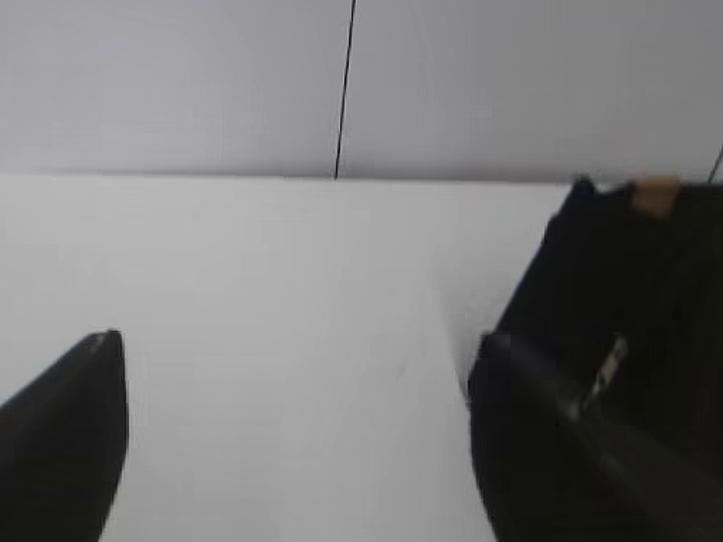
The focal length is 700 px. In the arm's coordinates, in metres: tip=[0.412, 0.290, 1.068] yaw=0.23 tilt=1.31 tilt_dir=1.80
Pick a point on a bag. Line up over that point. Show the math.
Bag: pixel (667, 277)
Where the gripper would land: below the image
Error right in the image ≈ 0.186 m
Error up in the image ≈ 0.179 m
Image right, in the arm's axes = (cos(yaw), sin(yaw)) = (cos(0.23), sin(0.23)) = (0.974, 0.228)
Image up, in the arm's axes = (-sin(yaw), cos(yaw)) = (-0.228, 0.974)
Move = error right × image right + error up × image up = 0.186 × (0.974, 0.228) + 0.179 × (-0.228, 0.974) = (0.140, 0.217) m
Goal = tip + move = (0.412, 0.290) + (0.140, 0.217) = (0.552, 0.507) m
Length of the move = √(0.140² + 0.217²) = 0.258 m
Already lined up (within 0.02 m)? 0.258 ≥ 0.02, so no
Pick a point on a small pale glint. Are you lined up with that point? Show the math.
Small pale glint: pixel (607, 363)
Where the gripper would land: below the image
Error right in the image ≈ 0.171 m
Error up in the image ≈ 0.173 m
Image right, in the arm's axes = (cos(yaw), sin(yaw)) = (cos(0.23), sin(0.23)) = (0.974, 0.228)
Image up, in the arm's axes = (-sin(yaw), cos(yaw)) = (-0.228, 0.974)
Move = error right × image right + error up × image up = 0.171 × (0.974, 0.228) + 0.173 × (-0.228, 0.974) = (0.127, 0.207) m
Goal = tip + move = (0.412, 0.290) + (0.127, 0.207) = (0.539, 0.497) m
Length of the move = √(0.127² + 0.207²) = 0.243 m
Lined up (within 0.02 m)? 0.243 ≥ 0.02, so no
